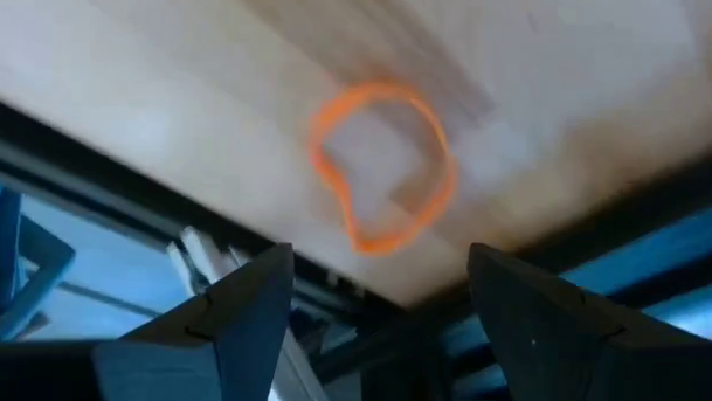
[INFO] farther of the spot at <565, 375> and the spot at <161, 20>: The spot at <161, 20>
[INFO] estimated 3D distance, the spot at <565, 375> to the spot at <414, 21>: 83mm
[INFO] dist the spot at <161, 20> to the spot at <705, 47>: 140mm
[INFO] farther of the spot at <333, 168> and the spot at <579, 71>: The spot at <333, 168>
